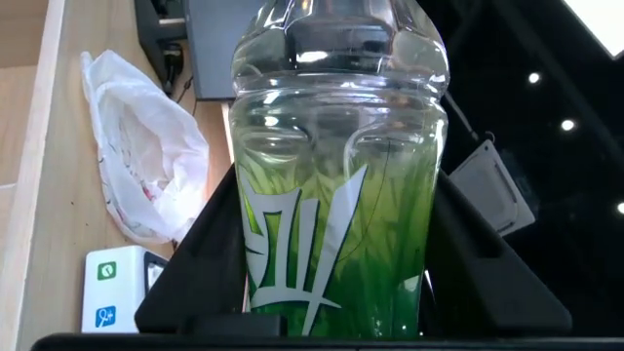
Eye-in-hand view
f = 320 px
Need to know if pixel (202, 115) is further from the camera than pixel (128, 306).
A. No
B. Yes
B.
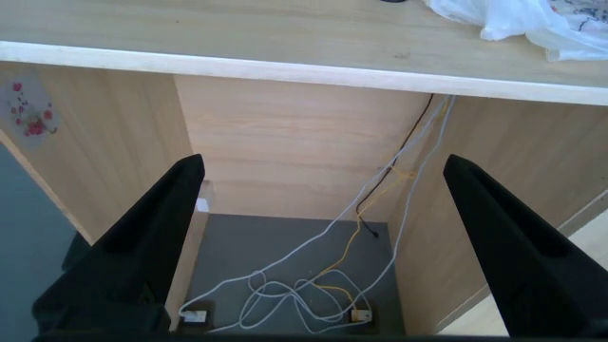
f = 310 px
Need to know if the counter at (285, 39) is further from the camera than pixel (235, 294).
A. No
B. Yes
A.
